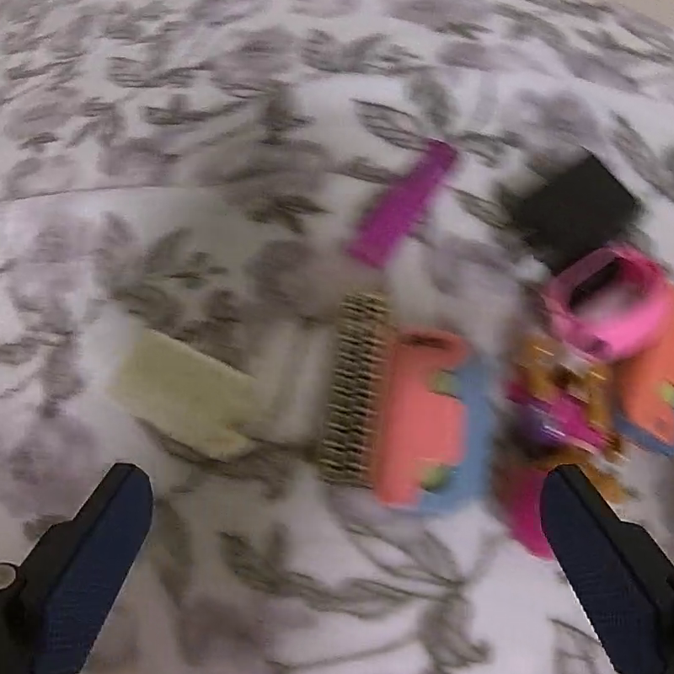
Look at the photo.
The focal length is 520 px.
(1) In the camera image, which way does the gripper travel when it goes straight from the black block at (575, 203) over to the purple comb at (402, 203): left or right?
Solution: left
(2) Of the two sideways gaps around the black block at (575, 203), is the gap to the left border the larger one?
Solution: yes
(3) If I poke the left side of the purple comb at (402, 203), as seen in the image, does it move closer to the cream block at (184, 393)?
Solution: no
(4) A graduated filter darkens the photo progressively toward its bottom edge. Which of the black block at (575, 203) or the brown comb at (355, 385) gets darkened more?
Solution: the brown comb
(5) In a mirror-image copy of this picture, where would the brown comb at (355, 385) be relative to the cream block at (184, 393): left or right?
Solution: left
